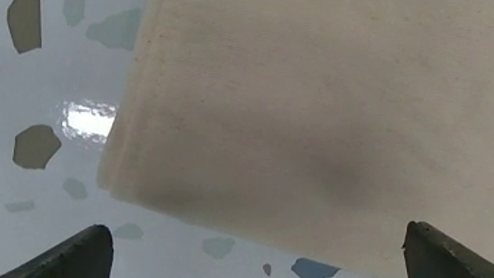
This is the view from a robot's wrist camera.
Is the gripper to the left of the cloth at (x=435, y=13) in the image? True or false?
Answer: True.
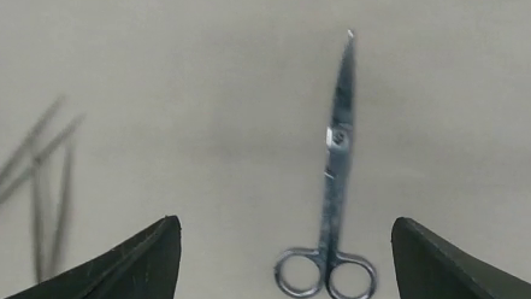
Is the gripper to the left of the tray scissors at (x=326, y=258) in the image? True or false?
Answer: True.
